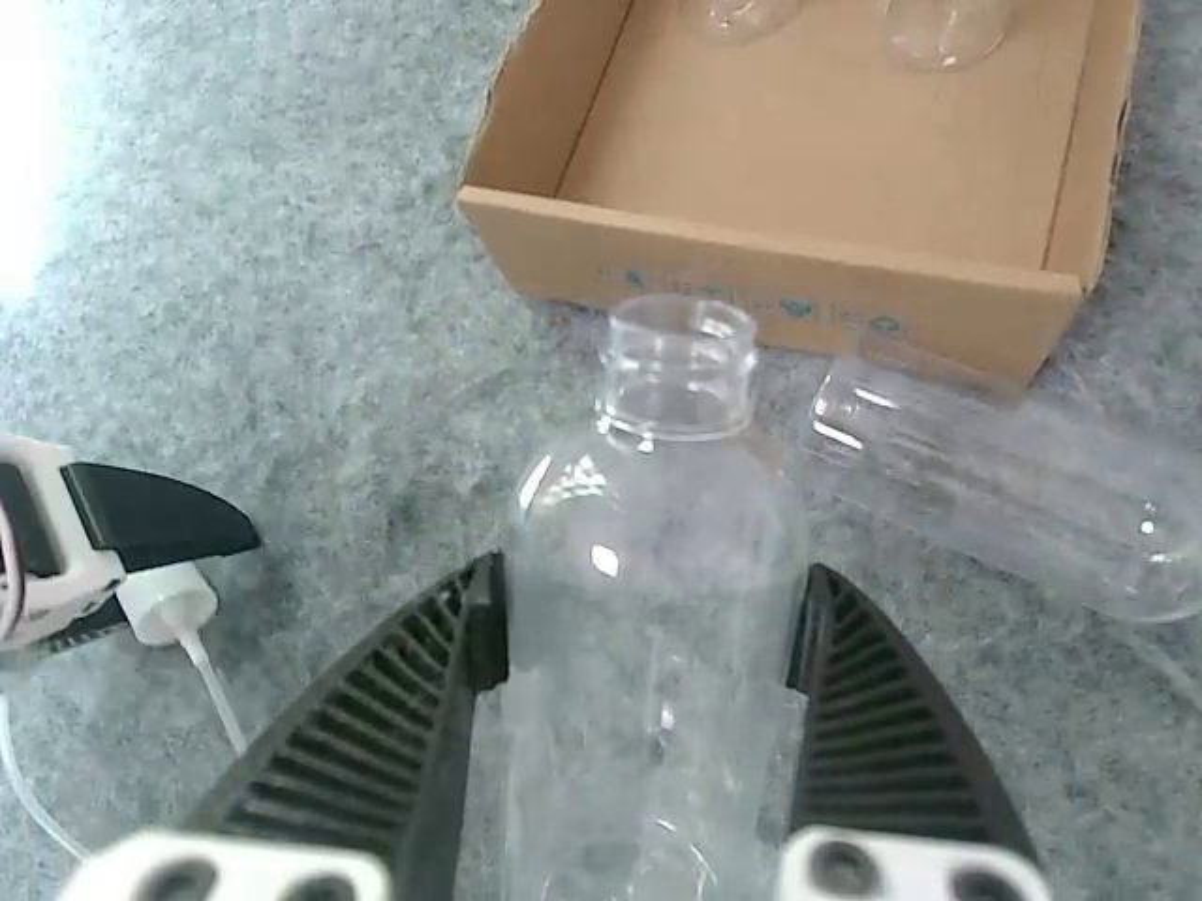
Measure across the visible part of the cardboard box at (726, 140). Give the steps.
True size ≈ 16.1 cm
Edge pixels: (487, 107), (1110, 194)
Apparent size = √((1110 − 487)² + (194 − 107)²) = 629 px
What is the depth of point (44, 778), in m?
0.255
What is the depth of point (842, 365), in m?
0.245
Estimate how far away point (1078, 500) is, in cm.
22.0
